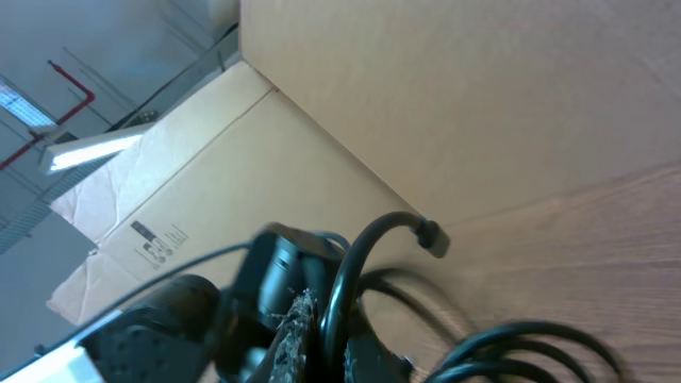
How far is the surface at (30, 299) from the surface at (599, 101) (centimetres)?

Approximately 424.1 cm.

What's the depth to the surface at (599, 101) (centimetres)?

Depth: 45.7 cm.

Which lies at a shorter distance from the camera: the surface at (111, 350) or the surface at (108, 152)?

The surface at (111, 350).

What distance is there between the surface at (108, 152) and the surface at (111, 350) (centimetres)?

It comes to 344.2 cm.

